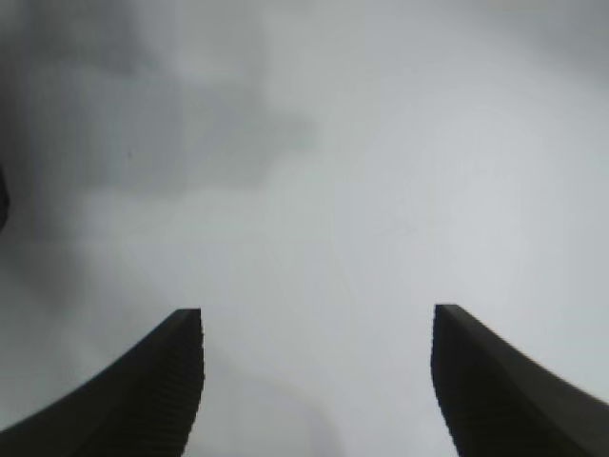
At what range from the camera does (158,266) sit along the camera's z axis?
0.294 metres

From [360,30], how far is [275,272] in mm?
146

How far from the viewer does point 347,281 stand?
29.7cm

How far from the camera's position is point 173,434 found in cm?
10.2

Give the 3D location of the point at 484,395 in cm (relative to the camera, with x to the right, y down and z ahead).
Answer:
(3.2, 3.2, 8.8)

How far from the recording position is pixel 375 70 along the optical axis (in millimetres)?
268

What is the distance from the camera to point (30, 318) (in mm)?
301

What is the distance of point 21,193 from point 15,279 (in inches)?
2.11

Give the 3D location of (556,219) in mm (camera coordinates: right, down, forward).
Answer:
(146, 1, 288)

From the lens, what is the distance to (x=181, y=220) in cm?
28.7

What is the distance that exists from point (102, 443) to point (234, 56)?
0.747ft

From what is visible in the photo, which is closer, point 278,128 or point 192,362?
point 192,362

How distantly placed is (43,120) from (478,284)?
267 mm

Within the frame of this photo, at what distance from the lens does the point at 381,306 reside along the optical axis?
0.301 metres

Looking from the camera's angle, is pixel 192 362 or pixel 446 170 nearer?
pixel 192 362

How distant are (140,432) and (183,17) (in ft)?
0.747

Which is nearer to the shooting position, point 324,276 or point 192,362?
point 192,362

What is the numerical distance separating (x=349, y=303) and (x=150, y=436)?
0.217m

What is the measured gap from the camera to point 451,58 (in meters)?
0.268

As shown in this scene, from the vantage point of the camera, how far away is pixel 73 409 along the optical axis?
0.255 feet

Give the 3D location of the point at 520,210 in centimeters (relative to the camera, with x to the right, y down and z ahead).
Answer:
(12.5, -0.4, 28.7)
